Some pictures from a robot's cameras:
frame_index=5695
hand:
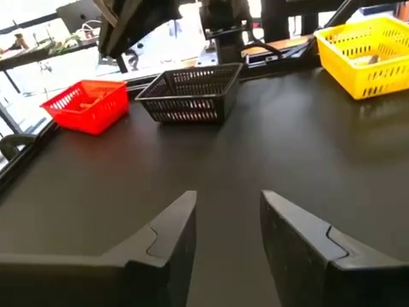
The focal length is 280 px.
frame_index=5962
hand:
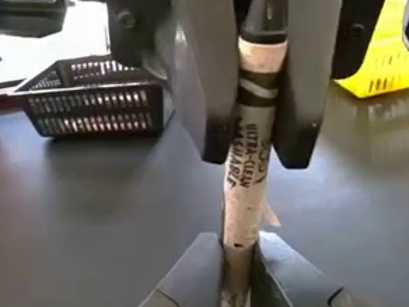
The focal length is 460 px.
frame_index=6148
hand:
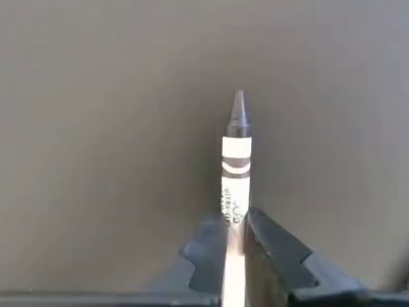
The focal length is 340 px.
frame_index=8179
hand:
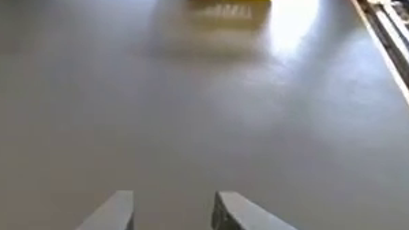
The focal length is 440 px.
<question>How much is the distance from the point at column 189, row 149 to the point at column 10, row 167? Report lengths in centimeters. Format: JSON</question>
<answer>{"answer_cm": 10.6}</answer>
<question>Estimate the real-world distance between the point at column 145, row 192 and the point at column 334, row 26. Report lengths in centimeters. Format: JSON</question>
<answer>{"answer_cm": 28.4}</answer>
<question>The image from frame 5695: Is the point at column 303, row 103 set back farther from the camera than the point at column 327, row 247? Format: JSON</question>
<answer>{"answer": true}</answer>
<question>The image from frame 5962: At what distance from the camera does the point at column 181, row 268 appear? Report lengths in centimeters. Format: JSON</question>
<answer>{"answer_cm": 8.2}</answer>
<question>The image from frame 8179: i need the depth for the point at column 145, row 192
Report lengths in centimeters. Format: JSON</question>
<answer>{"answer_cm": 23.8}</answer>
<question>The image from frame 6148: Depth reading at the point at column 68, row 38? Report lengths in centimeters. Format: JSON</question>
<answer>{"answer_cm": 11.3}</answer>
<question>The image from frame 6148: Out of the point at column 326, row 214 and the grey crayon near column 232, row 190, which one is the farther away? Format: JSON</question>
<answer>{"answer": "point at column 326, row 214"}</answer>
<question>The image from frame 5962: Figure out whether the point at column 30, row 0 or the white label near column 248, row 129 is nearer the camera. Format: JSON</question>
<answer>{"answer": "white label near column 248, row 129"}</answer>
